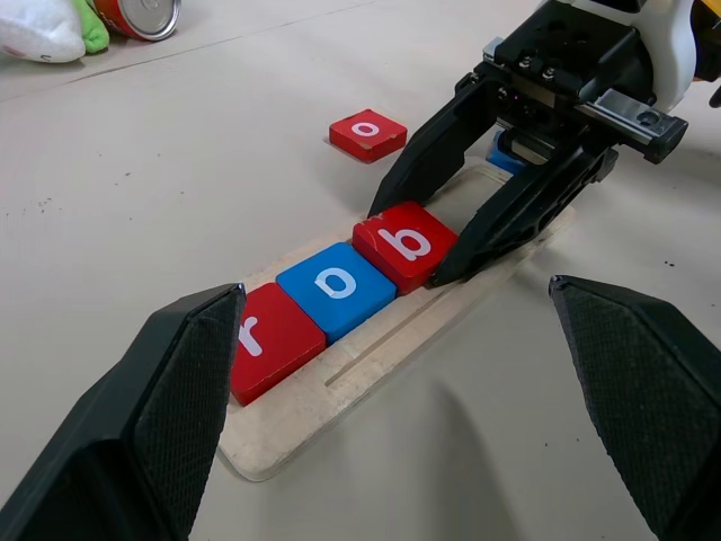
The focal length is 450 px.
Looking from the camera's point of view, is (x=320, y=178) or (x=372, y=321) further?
(x=320, y=178)

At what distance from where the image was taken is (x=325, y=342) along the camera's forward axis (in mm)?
137

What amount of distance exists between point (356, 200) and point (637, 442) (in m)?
0.151

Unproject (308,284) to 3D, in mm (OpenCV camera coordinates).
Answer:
(-19, 5, 149)

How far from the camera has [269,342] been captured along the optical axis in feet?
0.435

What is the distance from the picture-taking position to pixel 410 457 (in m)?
0.120

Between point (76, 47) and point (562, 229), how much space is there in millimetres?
304

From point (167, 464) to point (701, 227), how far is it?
0.232 metres

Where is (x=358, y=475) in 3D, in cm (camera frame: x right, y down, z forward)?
(-0.1, 5.4, 11.6)

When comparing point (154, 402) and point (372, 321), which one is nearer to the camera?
point (154, 402)

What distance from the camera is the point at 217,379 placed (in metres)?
0.085

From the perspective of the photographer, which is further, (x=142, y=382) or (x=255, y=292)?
(x=255, y=292)

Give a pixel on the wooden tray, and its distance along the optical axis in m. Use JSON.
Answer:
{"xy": [357, 381], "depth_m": 0.133}

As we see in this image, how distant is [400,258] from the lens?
155mm

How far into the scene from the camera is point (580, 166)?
15.4cm

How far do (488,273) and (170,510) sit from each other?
0.132 m

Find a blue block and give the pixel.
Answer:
[506, 159]

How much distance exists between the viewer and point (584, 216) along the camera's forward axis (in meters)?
0.202

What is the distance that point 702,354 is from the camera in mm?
65
